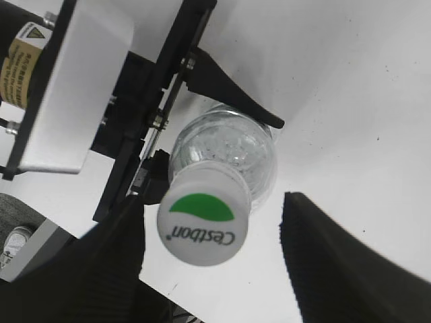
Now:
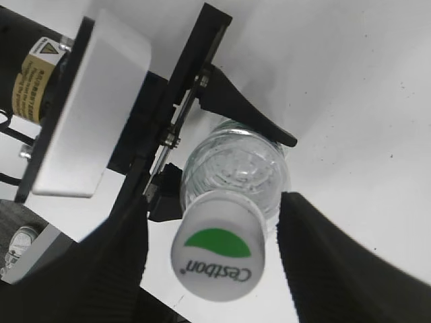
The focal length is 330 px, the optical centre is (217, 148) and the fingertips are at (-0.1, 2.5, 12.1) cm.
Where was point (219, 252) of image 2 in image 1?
[204, 217]
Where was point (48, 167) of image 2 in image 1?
[36, 140]
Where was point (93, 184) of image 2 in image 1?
[80, 160]
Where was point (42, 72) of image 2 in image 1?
[28, 56]
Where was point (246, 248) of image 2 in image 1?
[230, 212]
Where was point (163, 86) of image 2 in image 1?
[150, 68]
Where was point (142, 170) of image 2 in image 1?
[131, 152]
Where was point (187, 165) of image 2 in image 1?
[175, 145]
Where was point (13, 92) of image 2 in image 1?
[1, 77]
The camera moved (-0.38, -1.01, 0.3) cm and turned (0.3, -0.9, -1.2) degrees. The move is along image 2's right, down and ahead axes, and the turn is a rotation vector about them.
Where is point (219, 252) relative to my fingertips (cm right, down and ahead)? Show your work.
In image 1: (204, 217)
Lens distortion: small
With the camera's turn undone = (204, 217) rotated by (-0.3, 0.9, 1.2) degrees = (208, 219)
Shift in y = 219 − 252 = -33 px
Pixels from centre = 219 − 148 = 71 px
Depth = (focal length × move down − pixels from centre × move ahead) / shift = (330 × (-1.01) − 71 × 0.3) / (-33) = (-333.3 − 21.3) / (-33) = -354.6 / (-33) = 10.7 cm
Right of the camera = (x − centre x) × depth / focal length = (219 − 217) × 10.7 / 330 = 0.1 cm
Down from the camera = (y − centre y) × depth / focal length = (252 − 148) × 10.7 / 330 = 3.4 cm
Offset = (right, down, depth) − fingertips = (0.1, 3.4, 10.7) − (-0.1, 2.5, 12.1) = (0.2, 0.9, -1.4) cm
Between the fingers? yes
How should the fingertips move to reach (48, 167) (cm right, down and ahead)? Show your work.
In image 1: (36, 140)
Lens distortion: small
With the camera's turn undone = (36, 140) rotated by (-0.3, 0.9, 1.2) degrees = (43, 138)
Shift in y = 138 − 167 = -29 px
Pixels from centre = 138 − 148 = -10 px
Depth = (focal length × move down − pixels from centre × move ahead) / shift = (330 × (-1.01) − (-10) × 0.3) / (-29) = (-333.3 − (-3)) / (-29) = -330.3 / (-29) = 11.4 cm
Right of the camera = (x − centre x) × depth / focal length = (48 − 217) × 11.4 / 330 = -5.8 cm
Down from the camera = (y − centre y) × depth / focal length = (167 − 148) × 11.4 / 330 = 0.7 cm
Offset = (right, down, depth) − fingertips = (-5.8, 0.7, 11.4) − (-0.1, 2.5, 12.1) = (-5.7, -1.8, -0.7) cm
Between the fingers? no
